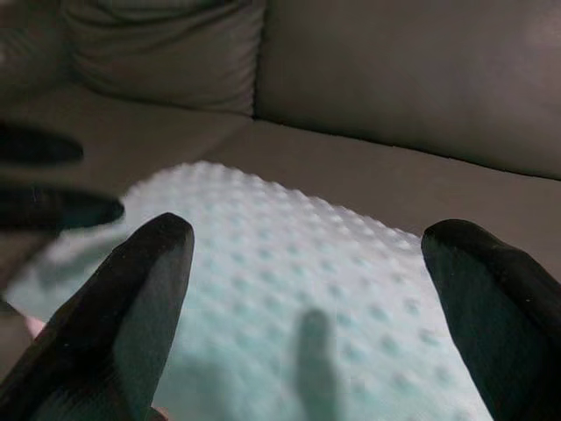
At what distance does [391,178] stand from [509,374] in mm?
414

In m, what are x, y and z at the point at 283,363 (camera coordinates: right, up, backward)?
(0.001, -0.069, -0.154)

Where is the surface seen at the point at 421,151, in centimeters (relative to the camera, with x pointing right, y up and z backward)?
(20.4, 8.1, -51.3)

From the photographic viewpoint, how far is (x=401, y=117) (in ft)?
1.666

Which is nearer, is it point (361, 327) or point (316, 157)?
point (361, 327)

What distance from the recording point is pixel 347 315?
6.66 inches

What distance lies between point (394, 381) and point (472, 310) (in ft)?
0.267

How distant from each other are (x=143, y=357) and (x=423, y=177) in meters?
0.448

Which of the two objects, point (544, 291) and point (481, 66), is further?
point (481, 66)

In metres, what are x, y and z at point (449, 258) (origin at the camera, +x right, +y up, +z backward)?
(0.041, -0.012, -0.085)

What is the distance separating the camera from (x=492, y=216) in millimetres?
393

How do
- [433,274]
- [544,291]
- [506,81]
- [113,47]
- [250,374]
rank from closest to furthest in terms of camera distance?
[544,291] < [433,274] < [250,374] < [506,81] < [113,47]

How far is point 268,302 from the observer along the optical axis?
17.6 cm

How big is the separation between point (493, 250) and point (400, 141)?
0.479 meters

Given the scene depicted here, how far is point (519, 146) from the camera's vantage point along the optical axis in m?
0.452

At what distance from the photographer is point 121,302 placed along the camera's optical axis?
0.061 m

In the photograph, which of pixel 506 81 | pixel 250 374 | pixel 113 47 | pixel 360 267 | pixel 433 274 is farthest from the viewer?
pixel 113 47

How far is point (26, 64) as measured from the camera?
2.794ft

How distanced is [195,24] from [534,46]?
544mm

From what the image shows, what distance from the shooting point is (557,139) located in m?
0.431

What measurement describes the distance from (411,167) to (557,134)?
17.3cm

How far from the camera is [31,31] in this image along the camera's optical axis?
34.18 inches
